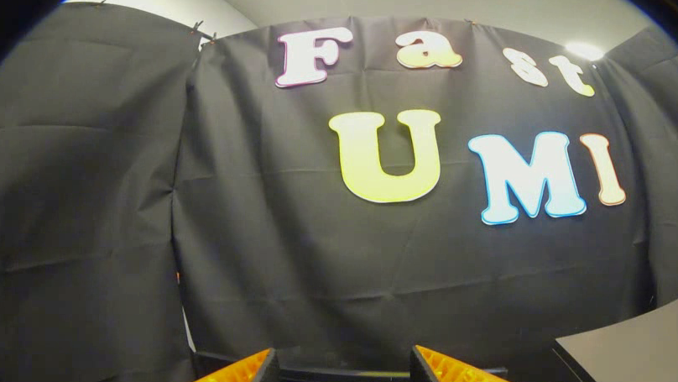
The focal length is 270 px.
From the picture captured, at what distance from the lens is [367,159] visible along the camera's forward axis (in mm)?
768

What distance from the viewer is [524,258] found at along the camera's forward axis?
0.628 metres

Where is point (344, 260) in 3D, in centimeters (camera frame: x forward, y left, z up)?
(67.4, -1.3, -20.1)

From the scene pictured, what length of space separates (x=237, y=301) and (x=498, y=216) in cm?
77.0

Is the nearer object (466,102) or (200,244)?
(200,244)

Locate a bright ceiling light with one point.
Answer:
[583, 50]

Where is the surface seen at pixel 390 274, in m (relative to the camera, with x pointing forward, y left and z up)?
(0.665, -0.133, -0.244)

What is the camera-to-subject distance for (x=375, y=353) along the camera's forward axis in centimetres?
60.6

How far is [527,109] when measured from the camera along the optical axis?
2.423ft

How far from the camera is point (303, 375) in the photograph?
0.221 meters

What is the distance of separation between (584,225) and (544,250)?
19.8 cm

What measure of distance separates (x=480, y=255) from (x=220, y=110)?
0.921m

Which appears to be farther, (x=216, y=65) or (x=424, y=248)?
(x=216, y=65)

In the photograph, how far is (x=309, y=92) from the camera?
0.841 m

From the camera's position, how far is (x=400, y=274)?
0.665 metres

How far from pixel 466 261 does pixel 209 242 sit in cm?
69.3

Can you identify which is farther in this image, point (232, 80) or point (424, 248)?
point (232, 80)

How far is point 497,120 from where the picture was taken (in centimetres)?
75.2
